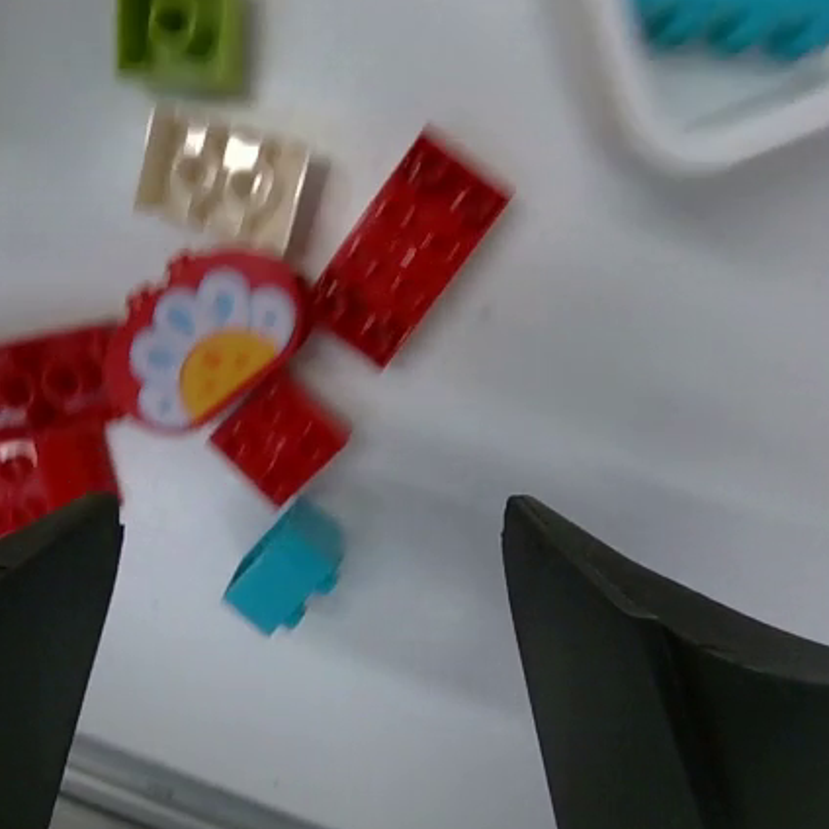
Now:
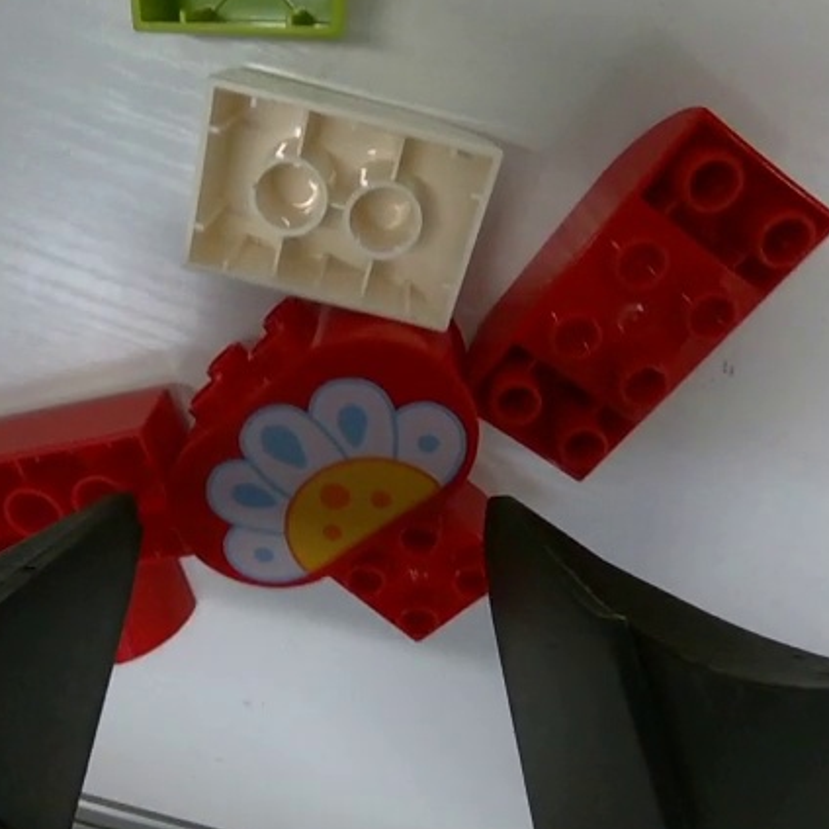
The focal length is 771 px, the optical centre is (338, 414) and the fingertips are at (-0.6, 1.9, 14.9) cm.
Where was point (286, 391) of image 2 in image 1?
[183, 280]
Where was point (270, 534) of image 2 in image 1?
[169, 389]
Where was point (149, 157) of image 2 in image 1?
[119, 157]
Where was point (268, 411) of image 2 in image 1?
[172, 296]
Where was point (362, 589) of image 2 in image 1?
[232, 449]
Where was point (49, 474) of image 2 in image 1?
[29, 361]
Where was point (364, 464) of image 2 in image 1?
[230, 333]
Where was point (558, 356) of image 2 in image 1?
[352, 276]
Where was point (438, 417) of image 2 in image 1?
[277, 297]
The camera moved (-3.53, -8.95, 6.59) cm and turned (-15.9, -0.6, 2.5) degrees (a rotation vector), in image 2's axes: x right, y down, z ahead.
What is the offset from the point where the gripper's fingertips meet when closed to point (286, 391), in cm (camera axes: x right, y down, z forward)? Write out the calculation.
Same point in image 1: (183, 280)
Lens distortion: small
Without the rotation = (183, 280) rotated by (15.9, 0.6, -2.5) degrees = (166, 50)
Parallax in y = 50 − 391 = -341 px
Pixels from centre = 50 − 414 = -364 px
Depth = (focal length × move down − pixels from centre × move ahead) / parallax = (771 × (-8.95) − (-364) × 6.59) / (-341) = (-6900.45 − (-2398.76)) / (-341) = -4501.69 / (-341) = 13.2 cm
Right of the camera = (x − centre x) × depth / focal length = (286 − 338) × 13.2 / 771 = -0.9 cm
Down from the camera = (y − centre y) × depth / focal length = (391 − 414) × 13.2 / 771 = -0.4 cm
Offset = (right, down, depth) − fingertips = (-0.9, -0.4, 13.2) − (-0.6, 1.9, 14.9) = (-0.3, -2.3, -1.7) cm
Is that point where the fingertips would close? no
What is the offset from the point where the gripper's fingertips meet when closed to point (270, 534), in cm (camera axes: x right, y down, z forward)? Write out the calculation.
Same point in image 1: (169, 389)
Lens distortion: small
Without the rotation = (169, 389) rotated by (15.9, 0.6, -2.5) degrees = (164, 175)
Parallax in y = 175 − 534 = -359 px
Pixels from centre = 175 − 414 = -239 px
Depth = (focal length × move down − pixels from centre × move ahead) / parallax = (771 × (-8.95) − (-239) × 6.59) / (-359) = (-6900.45 − (-1575.01)) / (-359) = -5325.44 / (-359) = 14.8 cm
Right of the camera = (x − centre x) × depth / focal length = (270 − 338) × 14.8 / 771 = -1.3 cm
Down from the camera = (y − centre y) × depth / focal length = (534 − 414) × 14.8 / 771 = 2.3 cm
Offset = (right, down, depth) − fingertips = (-1.3, 2.3, 14.8) − (-0.6, 1.9, 14.9) = (-0.7, 0.4, -0.1) cm
Is that point where the fingertips would close? yes
